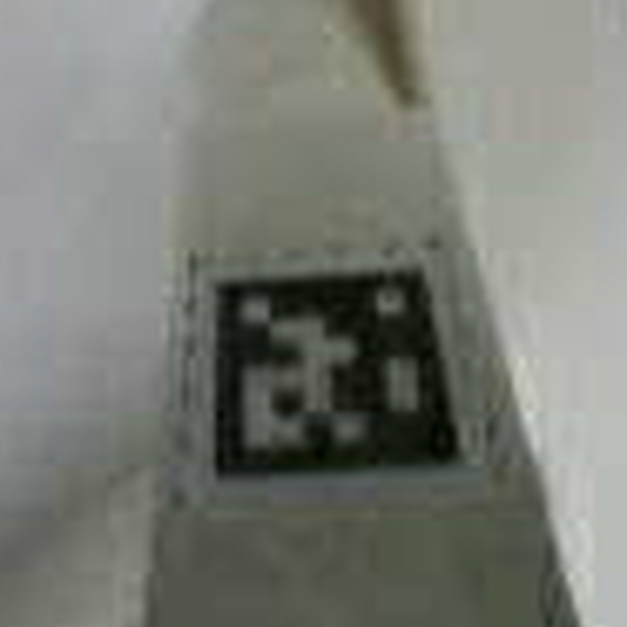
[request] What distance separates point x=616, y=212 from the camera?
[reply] 137 millimeters
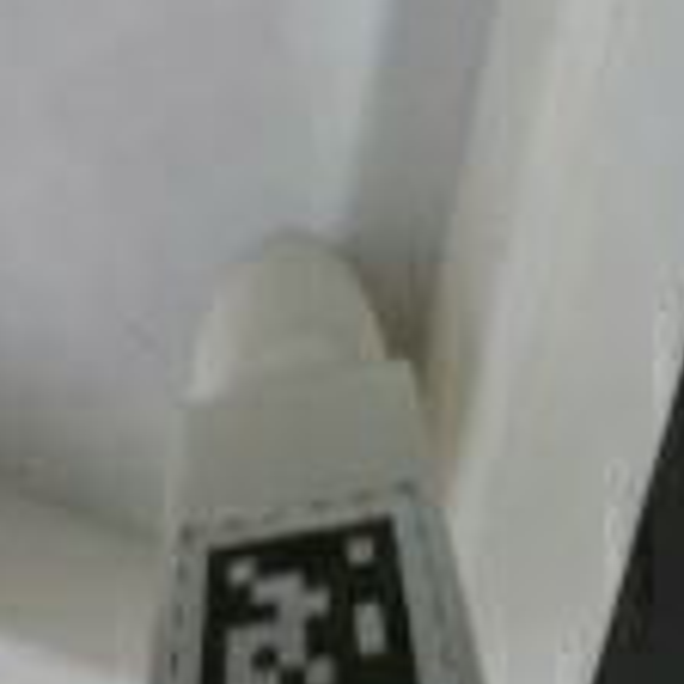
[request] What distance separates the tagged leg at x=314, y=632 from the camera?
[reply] 90 millimeters
